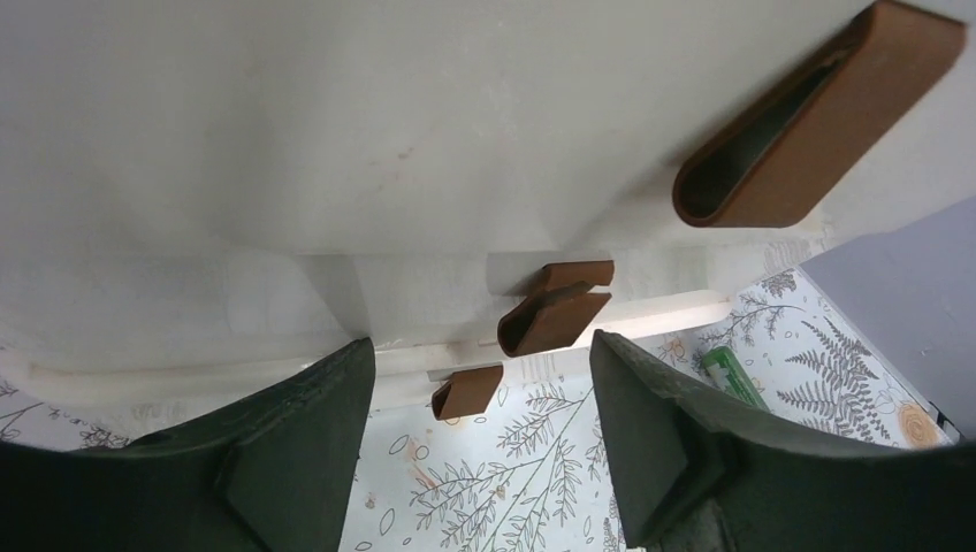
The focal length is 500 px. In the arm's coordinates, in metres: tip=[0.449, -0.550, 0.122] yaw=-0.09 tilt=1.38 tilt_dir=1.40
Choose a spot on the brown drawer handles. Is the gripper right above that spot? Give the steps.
Brown drawer handles: pixel (553, 322)
Going straight down, the gripper lands at: (483, 343)
Gap right in the picture: about 0.013 m
Gap up in the picture: about 0.001 m
Picture right, in the arm's axes = (cos(yaw), sin(yaw)) = (cos(-0.09), sin(-0.09)) = (0.996, -0.090)
Picture up, in the arm's axes = (-sin(yaw), cos(yaw)) = (0.090, 0.996)
Move = gap right * picture right + gap up * picture up = 0.013 * (0.996, -0.090) + 0.001 * (0.090, 0.996) = (0.013, 0.000) m
Goal = tip + move = (0.449, -0.550) + (0.013, 0.000) = (0.462, -0.550) m
Length of the move = sqrt(0.013^2 + 0.000^2) = 0.013 m
Lined up (within 0.02 m)? 0.013 < 0.02, so yes
